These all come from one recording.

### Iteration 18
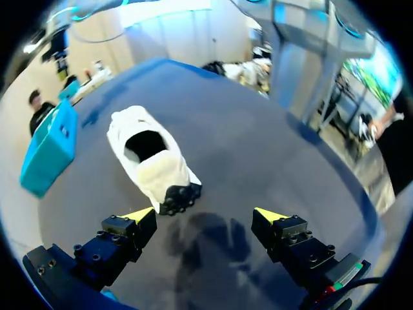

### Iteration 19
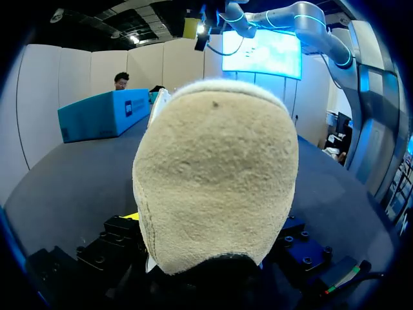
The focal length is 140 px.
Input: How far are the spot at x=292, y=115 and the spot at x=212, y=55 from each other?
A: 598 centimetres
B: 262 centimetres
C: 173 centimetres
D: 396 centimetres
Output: C
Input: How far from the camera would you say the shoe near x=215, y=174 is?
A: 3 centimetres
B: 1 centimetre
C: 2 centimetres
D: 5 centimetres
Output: D
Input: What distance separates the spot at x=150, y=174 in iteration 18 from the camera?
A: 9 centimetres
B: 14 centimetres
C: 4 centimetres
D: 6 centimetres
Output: B
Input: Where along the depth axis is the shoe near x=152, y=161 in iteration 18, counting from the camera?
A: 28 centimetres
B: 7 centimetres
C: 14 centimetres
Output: C
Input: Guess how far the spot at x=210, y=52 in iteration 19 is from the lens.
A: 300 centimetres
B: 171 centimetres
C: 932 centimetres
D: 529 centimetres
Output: B
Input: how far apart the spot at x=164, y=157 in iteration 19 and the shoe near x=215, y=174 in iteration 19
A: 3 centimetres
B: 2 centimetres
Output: B
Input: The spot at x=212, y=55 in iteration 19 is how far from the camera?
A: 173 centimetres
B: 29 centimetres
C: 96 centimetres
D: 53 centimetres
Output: A
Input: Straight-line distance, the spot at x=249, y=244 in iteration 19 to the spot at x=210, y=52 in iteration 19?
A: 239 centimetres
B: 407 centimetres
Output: A
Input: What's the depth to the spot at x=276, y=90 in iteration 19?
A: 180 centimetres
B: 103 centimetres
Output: A
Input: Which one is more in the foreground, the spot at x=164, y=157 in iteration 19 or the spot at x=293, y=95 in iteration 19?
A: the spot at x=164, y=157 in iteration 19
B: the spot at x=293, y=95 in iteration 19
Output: A
